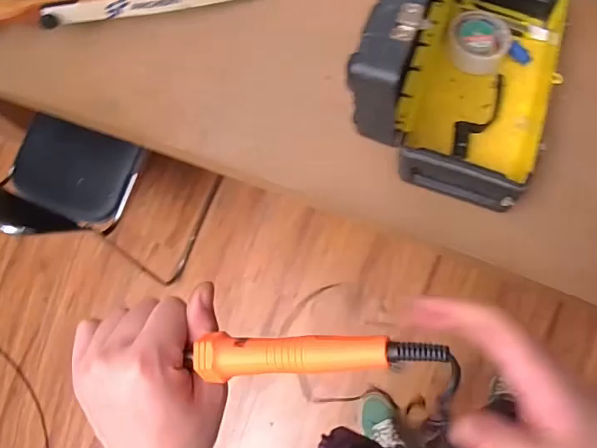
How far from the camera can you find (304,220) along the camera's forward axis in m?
1.560

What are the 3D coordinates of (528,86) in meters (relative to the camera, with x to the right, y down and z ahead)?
(0.351, -0.224, 0.731)

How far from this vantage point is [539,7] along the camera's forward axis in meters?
0.737

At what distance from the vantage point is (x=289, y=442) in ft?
4.483

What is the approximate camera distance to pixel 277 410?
4.699ft

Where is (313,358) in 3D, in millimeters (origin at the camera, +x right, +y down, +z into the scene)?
(7, 66, 249)

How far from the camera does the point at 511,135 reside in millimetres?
721

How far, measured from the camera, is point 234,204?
159.8 centimetres

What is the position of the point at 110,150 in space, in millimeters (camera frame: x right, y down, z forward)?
(-464, -184, 1200)

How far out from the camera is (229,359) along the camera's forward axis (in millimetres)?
264

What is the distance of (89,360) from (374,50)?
0.370 metres

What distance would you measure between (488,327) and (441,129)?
1.669 feet

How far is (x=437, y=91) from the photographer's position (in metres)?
0.738

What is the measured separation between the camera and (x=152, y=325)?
0.283 meters

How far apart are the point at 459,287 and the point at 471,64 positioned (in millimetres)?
837
